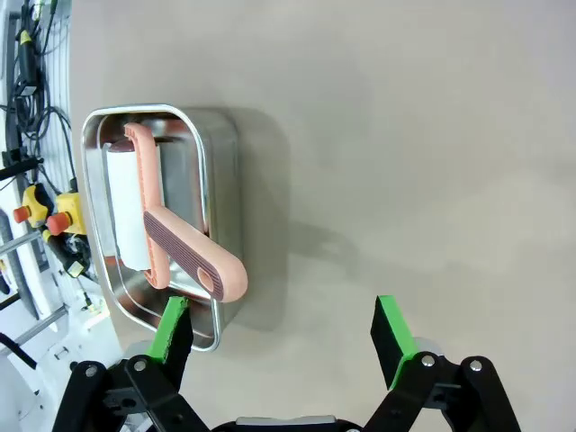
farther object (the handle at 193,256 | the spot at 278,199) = spot at 278,199
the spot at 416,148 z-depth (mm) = 177
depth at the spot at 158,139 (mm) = 245
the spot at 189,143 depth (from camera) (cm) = 23.8
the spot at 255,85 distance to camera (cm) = 20.3
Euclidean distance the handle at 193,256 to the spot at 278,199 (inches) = 3.2
